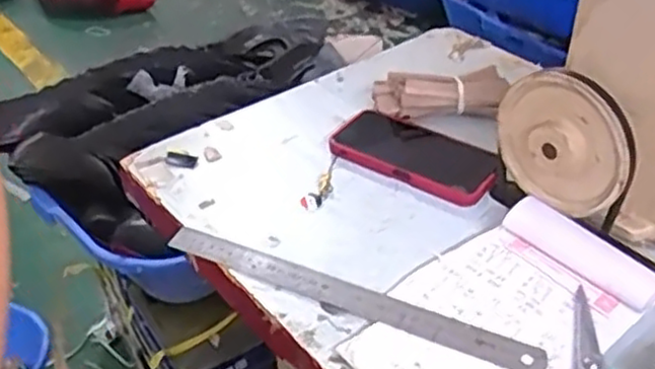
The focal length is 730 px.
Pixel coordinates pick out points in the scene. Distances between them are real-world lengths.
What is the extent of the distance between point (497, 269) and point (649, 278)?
11.8cm

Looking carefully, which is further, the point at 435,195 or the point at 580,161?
the point at 435,195

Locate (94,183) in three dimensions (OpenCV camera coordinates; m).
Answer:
(-0.352, -0.001, 1.092)

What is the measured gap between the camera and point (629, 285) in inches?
22.81

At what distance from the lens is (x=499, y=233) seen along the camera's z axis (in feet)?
2.05

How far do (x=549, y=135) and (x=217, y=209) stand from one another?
0.30 metres

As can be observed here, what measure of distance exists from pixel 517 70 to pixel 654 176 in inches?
11.43

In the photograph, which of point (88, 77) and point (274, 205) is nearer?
point (274, 205)

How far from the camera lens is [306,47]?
54.17 inches

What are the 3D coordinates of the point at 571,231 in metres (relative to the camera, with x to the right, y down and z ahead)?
(0.209, 0.041, 0.631)

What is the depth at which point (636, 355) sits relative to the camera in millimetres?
544

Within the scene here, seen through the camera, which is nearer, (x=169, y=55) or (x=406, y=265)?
(x=406, y=265)

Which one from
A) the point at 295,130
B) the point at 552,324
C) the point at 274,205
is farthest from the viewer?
the point at 295,130

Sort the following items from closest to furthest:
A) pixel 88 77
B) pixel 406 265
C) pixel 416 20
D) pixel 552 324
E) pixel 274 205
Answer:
pixel 552 324, pixel 406 265, pixel 274 205, pixel 88 77, pixel 416 20

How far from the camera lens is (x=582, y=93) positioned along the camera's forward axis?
568mm

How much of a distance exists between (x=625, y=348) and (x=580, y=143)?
162 mm

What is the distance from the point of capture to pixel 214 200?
692 millimetres

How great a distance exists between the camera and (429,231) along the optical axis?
0.66 meters

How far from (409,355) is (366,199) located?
19.9cm

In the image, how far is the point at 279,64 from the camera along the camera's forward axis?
1.39 m

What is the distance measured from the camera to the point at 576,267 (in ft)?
1.98

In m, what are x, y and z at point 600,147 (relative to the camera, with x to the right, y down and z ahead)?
(0.214, -0.029, 0.577)

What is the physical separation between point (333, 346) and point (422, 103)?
12.82 inches
